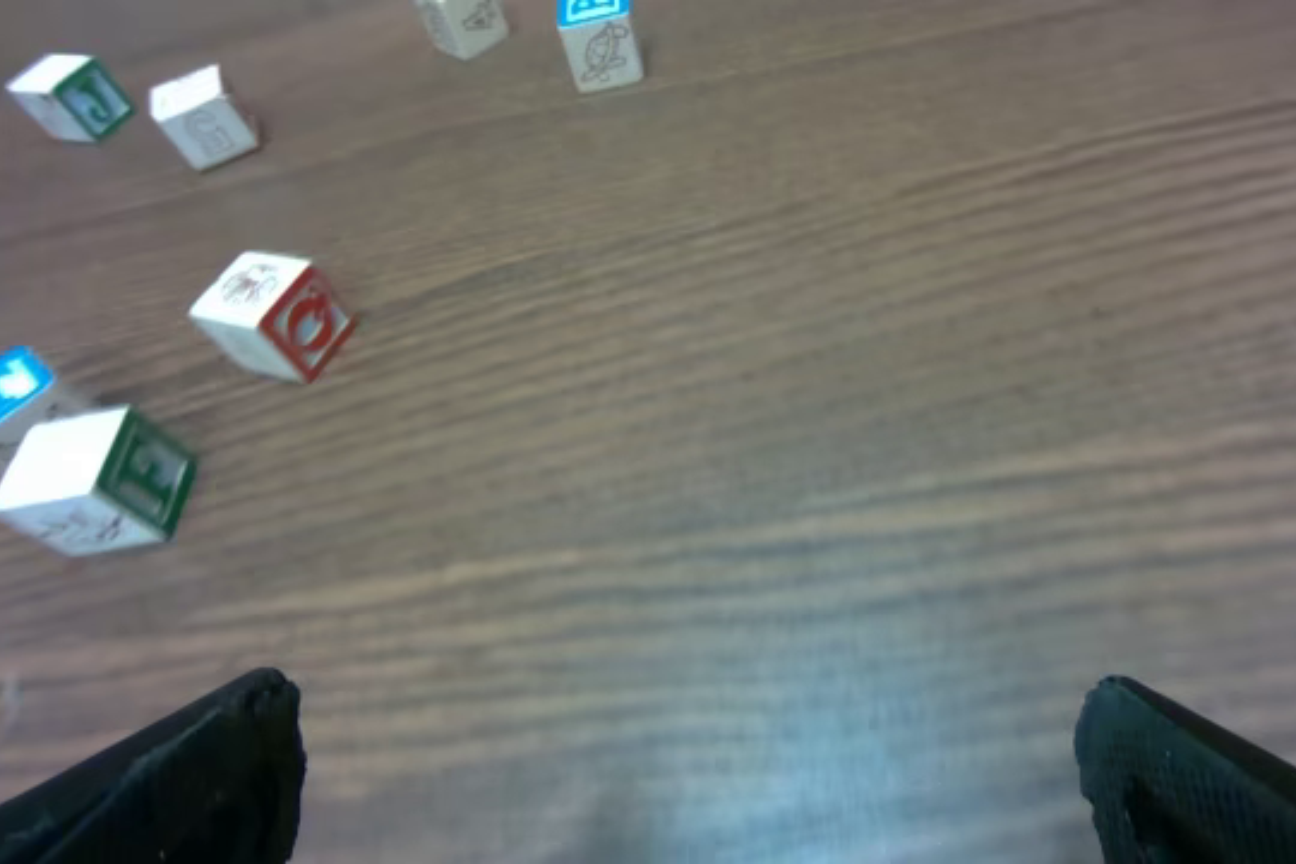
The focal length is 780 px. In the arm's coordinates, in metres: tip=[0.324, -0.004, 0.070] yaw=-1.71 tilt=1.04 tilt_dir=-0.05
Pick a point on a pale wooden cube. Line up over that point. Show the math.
Pale wooden cube: pixel (94, 488)
Where the gripper would land: (767, 821)
Offset right in the picture ≈ -0.179 m
Offset up in the picture ≈ 0.079 m
Picture right, in the arm's axes = (cos(yaw), sin(yaw)) = (cos(-1.71), sin(-1.71)) = (-0.139, -0.990)
Picture up, in the arm's axes = (-sin(yaw), cos(yaw)) = (0.990, -0.139)
Move = offset right × picture right + offset up × picture up = -0.179 × (-0.139, -0.990) + 0.079 × (0.990, -0.139) = (0.103, 0.166) m
Goal = tip + move = (0.324, -0.004) + (0.103, 0.166) = (0.427, 0.162) m
Length of the move = √(0.103² + 0.166²) = 0.195 m
Already lined up (within 0.02 m)? 0.195 ≥ 0.02, so no
